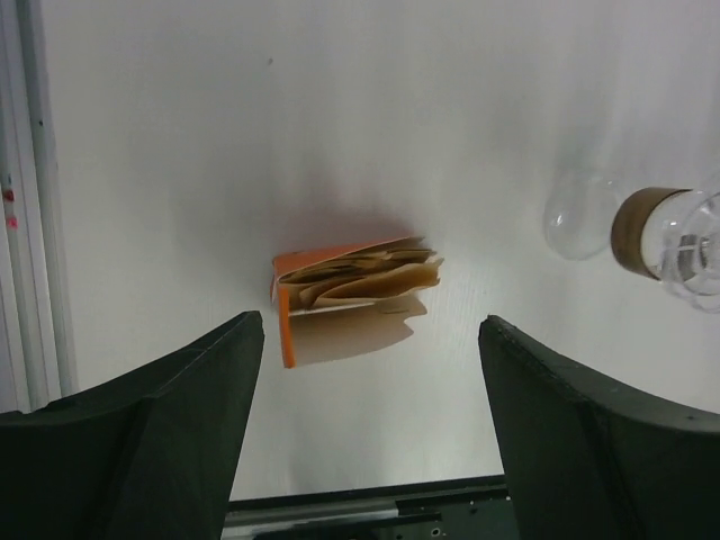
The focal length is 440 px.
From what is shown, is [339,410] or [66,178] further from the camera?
[339,410]

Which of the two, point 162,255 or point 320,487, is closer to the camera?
point 162,255

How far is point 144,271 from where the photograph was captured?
347mm

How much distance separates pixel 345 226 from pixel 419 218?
0.065 metres

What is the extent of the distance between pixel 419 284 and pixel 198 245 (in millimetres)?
178

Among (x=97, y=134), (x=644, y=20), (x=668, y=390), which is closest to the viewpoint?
(x=97, y=134)

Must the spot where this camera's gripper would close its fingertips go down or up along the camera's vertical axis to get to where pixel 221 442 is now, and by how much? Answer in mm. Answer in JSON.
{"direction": "down", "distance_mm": 24}

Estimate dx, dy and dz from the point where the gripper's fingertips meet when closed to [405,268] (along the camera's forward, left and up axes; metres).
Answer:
(0.156, -0.027, 0.021)

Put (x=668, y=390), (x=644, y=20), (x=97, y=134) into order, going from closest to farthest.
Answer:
(x=97, y=134)
(x=644, y=20)
(x=668, y=390)

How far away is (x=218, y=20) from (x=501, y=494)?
1.711 feet

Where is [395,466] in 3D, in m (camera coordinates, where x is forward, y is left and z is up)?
(0.441, -0.030, -0.197)

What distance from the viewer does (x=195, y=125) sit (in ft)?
1.082

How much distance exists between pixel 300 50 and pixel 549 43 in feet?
0.692

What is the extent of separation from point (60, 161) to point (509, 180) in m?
0.360

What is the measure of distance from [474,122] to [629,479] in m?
0.353

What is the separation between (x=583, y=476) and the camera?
0.249 feet

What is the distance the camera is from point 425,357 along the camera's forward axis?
0.418 metres

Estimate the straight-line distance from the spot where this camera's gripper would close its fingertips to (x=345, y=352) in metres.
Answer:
0.143

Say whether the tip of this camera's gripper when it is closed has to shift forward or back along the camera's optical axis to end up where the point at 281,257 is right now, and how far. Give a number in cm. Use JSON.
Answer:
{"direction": "forward", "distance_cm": 21.5}

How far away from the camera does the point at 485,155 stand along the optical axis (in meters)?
0.382

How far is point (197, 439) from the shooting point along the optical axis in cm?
9.6

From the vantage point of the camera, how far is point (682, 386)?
49.5cm

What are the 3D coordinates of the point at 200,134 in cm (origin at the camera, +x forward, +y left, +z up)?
(33.2, 12.5, 10.4)

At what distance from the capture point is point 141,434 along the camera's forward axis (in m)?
0.074

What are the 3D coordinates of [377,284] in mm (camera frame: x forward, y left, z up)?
(290, -8, -9)

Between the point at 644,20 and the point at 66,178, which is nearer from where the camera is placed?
the point at 66,178

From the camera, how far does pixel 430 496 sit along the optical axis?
461mm
